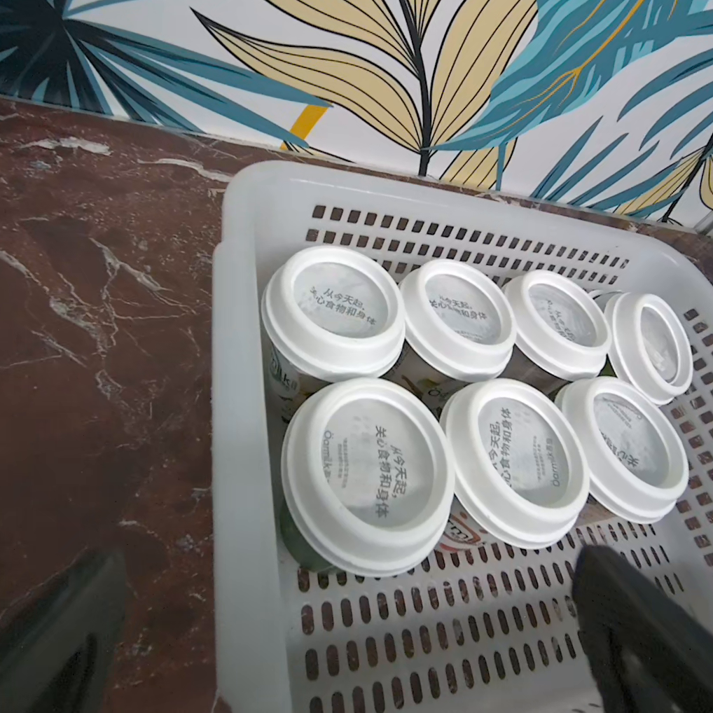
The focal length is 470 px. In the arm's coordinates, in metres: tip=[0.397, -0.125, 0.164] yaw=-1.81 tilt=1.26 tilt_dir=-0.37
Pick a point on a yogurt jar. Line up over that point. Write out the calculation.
Yogurt jar: pixel (365, 463)
Spot straight below the gripper: (285, 618)
Offset right in the image ≈ 0.036 m
Offset up in the image ≈ 0.058 m
Image right, in the arm's axes = (cos(yaw), sin(yaw)) = (cos(-1.81), sin(-1.81)) = (-0.237, -0.972)
Image up, in the arm's axes = (-sin(yaw), cos(yaw)) = (0.972, -0.237)
Move = offset right × image right + offset up × image up = 0.036 × (-0.237, -0.972) + 0.058 × (0.972, -0.237) = (0.048, -0.049) m
New position = tip + move = (0.397, -0.125) + (0.048, -0.049) = (0.445, -0.174) m
Distance to move = √(0.048² + (-0.049)²) = 0.069 m
Lined up already (within 0.02 m)? 0.069 ≥ 0.02, so no
